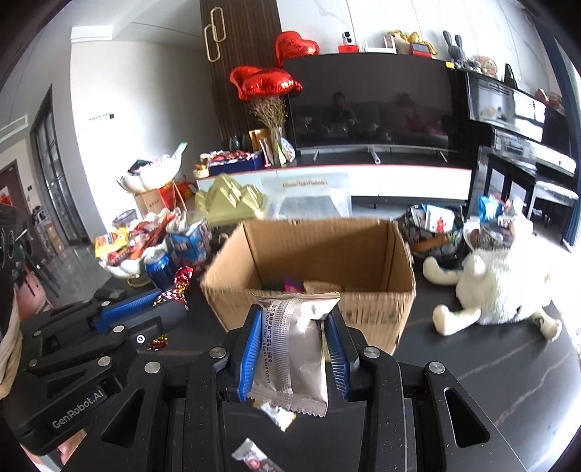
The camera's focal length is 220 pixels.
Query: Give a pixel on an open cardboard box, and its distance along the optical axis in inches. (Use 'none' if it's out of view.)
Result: (x=312, y=254), 14.4 in
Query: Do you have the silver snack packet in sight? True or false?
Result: true
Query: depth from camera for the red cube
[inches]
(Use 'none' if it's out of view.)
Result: none
